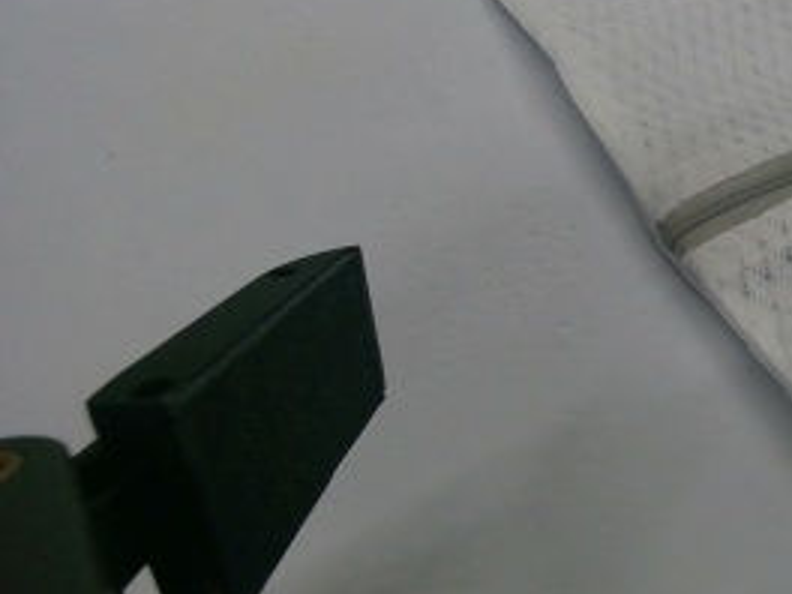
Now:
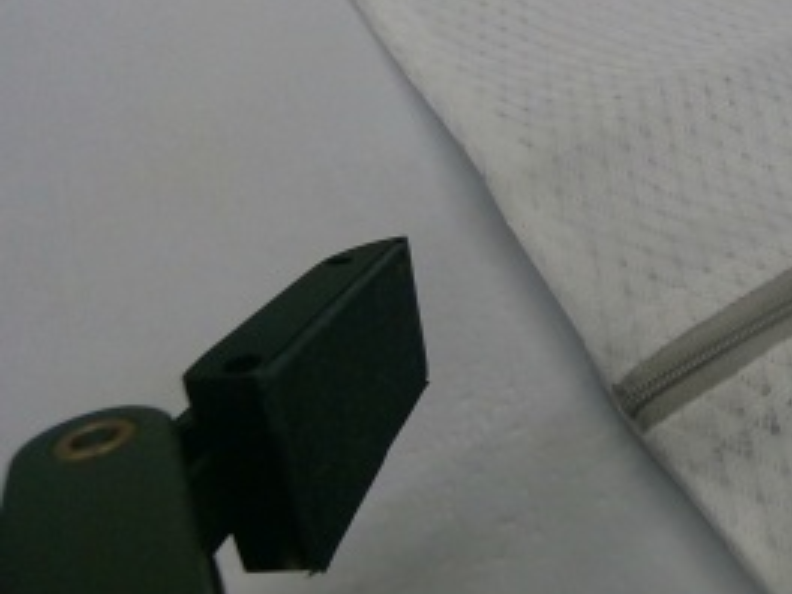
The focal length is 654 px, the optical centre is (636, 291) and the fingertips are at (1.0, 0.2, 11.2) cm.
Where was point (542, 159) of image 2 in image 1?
[603, 53]
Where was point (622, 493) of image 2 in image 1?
[659, 312]
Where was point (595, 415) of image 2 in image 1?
[639, 253]
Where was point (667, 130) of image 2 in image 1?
[709, 37]
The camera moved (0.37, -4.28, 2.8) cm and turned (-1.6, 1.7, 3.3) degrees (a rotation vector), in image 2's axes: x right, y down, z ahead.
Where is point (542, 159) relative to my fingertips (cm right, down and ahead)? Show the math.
Match in image 1: (603, 53)
Lens distortion: small
With the camera's turn undone = (603, 53) rotated by (1.6, -1.7, -3.3) degrees = (569, 34)
Parallax in y = 34 − 159 = -125 px
Pixels from centre = 34 − 291 = -257 px
Depth = (focal length × move down − pixels from centre × move ahead) ÷ parallax = (654 × (-4.28) − (-257) × 2.8) ÷ (-125) = (-2799.12 − (-719.6)) ÷ (-125) = -2079.52 ÷ (-125) = 16.6 cm
Right of the camera = (x − centre x) × depth ÷ focal length = (542 − 636) × 16.6 ÷ 654 = -2.4 cm
Down from the camera = (y − centre y) × depth ÷ focal length = (159 − 291) × 16.6 ÷ 654 = -3.4 cm
Offset = (right, down, depth) − fingertips = (-2.4, -3.4, 16.6) − (1.0, 0.2, 11.2) = (-3.4, -3.6, 5.4) cm
Would closing now pinch that exact spot? no
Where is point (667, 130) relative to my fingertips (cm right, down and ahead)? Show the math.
Match in image 1: (709, 37)
Lens distortion: small
With the camera's turn undone = (709, 37) rotated by (1.6, -1.7, -3.3) degrees = (675, 13)
Parallax in y = 13 − 130 = -117 px
Pixels from centre = 13 − 291 = -278 px
Depth = (focal length × move down − pixels from centre × move ahead) ÷ parallax = (654 × (-4.28) − (-278) × 2.8) ÷ (-117) = (-2799.12 − (-778.4)) ÷ (-117) = -2020.72 ÷ (-117) = 17.3 cm
Right of the camera = (x − centre x) × depth ÷ focal length = (667 − 636) × 17.3 ÷ 654 = 0.8 cm
Down from the camera = (y − centre y) × depth ÷ focal length = (130 − 291) × 17.3 ÷ 654 = -4.3 cm
Offset = (right, down, depth) − fingertips = (0.8, -4.3, 17.3) − (1.0, 0.2, 11.2) = (-0.2, -4.5, 6.1) cm
Would closing now pinch that exact spot? no
